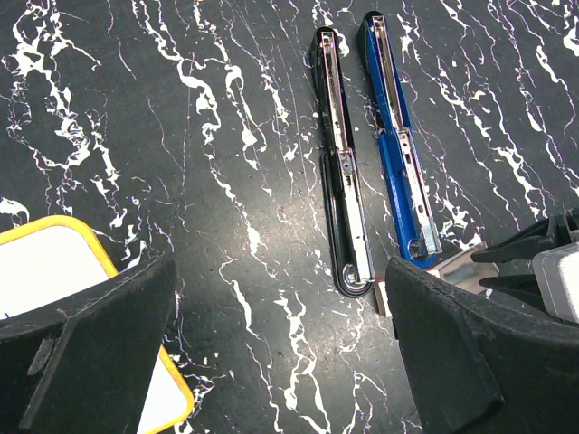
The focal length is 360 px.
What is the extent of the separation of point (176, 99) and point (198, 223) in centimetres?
13.8

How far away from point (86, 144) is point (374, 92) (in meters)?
0.32

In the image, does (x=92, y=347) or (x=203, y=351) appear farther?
(x=203, y=351)

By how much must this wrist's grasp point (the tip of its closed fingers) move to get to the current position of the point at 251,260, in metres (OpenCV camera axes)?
(-0.031, 0.024, 0.216)

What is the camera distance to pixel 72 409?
79 millimetres

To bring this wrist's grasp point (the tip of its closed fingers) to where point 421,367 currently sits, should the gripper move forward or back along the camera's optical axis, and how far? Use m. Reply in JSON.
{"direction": "back", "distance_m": 0.041}

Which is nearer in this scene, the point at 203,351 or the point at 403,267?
the point at 403,267

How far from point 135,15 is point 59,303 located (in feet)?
1.31

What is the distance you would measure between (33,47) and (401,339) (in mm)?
449

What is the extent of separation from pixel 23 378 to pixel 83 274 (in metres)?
0.19

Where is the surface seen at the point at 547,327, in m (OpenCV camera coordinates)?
(0.058, 0.024, 0.076)

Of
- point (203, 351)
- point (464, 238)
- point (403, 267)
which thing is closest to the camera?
point (403, 267)

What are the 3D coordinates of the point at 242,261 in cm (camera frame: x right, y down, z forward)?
(-4.1, 4.3, 36.4)

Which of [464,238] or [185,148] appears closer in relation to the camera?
[185,148]

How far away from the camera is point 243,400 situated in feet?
1.13

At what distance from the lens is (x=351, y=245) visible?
35.1cm

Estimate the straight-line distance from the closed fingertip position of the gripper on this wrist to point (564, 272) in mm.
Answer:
174

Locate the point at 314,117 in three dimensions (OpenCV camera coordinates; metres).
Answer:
(0.035, -0.114, 0.396)

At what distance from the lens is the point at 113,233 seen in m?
0.35

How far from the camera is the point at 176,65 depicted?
38.5 cm

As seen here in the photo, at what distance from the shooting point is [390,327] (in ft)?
1.22

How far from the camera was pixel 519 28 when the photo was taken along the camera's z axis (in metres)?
0.45

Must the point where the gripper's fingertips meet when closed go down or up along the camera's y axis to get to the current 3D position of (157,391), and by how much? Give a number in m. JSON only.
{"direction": "down", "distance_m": 0.124}

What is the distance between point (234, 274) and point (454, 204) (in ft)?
0.85

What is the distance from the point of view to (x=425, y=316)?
10.5cm

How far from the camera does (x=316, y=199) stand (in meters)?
0.38

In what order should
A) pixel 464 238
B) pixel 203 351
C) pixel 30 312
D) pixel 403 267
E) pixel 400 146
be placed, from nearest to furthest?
pixel 30 312 → pixel 403 267 → pixel 203 351 → pixel 400 146 → pixel 464 238
